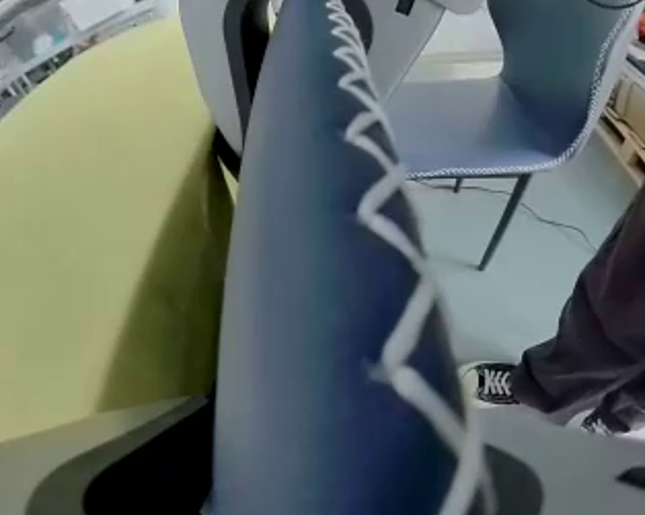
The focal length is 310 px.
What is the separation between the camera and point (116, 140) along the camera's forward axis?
24.5cm

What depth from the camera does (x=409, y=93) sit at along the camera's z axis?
0.748 metres

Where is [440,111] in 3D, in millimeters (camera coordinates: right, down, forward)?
(287, -341, 681)

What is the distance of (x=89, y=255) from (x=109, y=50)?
724mm

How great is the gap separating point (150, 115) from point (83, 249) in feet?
0.534

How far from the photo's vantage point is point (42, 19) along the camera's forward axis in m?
1.169

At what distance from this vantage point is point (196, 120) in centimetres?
23.2

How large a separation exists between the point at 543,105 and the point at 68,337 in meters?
0.815

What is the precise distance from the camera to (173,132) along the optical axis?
226 mm

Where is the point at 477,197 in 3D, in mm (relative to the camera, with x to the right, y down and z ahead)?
(578, -215, 1098)

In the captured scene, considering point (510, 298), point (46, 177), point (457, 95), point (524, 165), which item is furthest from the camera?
point (510, 298)

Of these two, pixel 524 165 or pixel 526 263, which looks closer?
pixel 524 165

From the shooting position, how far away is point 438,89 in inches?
28.91

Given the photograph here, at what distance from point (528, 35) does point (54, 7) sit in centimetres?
253.3

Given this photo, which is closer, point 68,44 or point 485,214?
point 485,214

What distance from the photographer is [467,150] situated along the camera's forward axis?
59.7 centimetres

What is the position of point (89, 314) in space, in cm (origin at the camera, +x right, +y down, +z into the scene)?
(-12.4, 3.3, 13.8)

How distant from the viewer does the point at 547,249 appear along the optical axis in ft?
3.082

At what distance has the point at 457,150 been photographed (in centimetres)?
60.3

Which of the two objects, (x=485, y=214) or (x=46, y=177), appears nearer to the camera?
(x=46, y=177)

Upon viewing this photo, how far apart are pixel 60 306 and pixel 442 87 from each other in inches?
35.22

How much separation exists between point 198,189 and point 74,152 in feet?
0.638

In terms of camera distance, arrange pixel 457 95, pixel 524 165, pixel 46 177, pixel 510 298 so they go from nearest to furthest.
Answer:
pixel 46 177 → pixel 524 165 → pixel 457 95 → pixel 510 298
